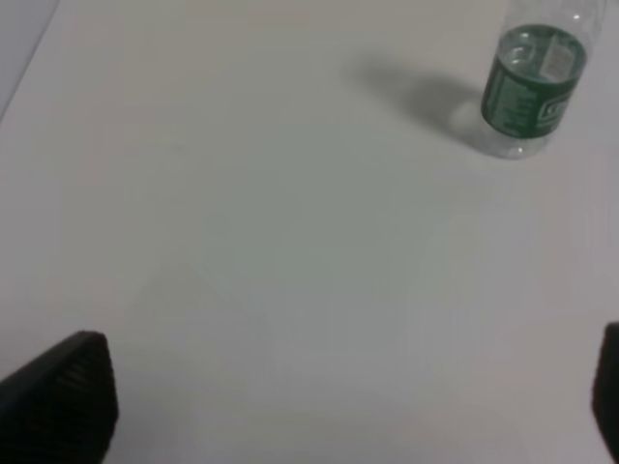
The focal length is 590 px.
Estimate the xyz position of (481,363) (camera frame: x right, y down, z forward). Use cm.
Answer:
(10.2, 8.0, 35.0)

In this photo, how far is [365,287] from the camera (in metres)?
0.384

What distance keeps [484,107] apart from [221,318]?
0.797 ft

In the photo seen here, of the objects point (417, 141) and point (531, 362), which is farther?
point (417, 141)

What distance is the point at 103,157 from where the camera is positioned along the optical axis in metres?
0.461

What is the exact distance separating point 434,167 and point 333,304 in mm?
144

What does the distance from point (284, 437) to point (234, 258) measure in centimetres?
12.6

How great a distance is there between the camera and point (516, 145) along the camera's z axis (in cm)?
43.4

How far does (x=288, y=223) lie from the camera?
1.370 ft

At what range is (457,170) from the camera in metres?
0.446

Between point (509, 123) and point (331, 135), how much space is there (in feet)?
0.438

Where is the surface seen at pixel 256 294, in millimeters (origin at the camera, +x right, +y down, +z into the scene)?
(-33, 43, 381)

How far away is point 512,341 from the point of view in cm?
35.9

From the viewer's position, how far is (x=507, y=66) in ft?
1.284

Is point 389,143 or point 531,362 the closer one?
point 531,362

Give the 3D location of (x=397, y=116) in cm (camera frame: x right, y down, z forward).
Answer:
(7.3, -9.2, 48.1)

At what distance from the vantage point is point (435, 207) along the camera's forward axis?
425 mm

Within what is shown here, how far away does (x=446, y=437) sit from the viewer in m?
0.322

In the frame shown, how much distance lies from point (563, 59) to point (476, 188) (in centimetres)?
10.4

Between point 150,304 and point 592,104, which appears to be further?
point 592,104

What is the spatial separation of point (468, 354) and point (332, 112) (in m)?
0.229
